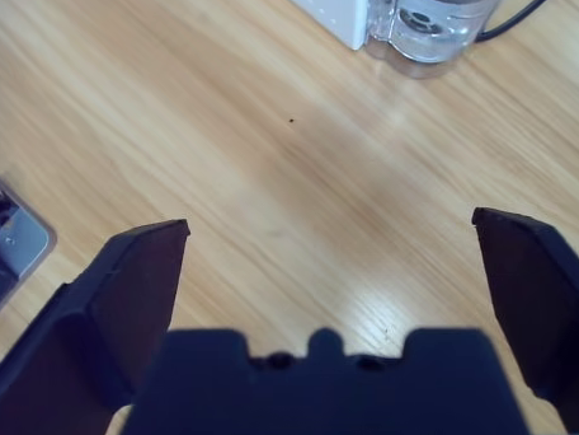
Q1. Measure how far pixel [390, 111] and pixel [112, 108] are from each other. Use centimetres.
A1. 22.7 cm

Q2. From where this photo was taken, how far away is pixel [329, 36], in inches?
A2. 12.3 in

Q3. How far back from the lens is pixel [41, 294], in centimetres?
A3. 32.0 cm

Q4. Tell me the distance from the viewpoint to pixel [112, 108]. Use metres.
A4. 0.329 m

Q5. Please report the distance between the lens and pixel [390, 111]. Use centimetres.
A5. 29.9 cm

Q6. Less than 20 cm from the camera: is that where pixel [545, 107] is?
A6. No

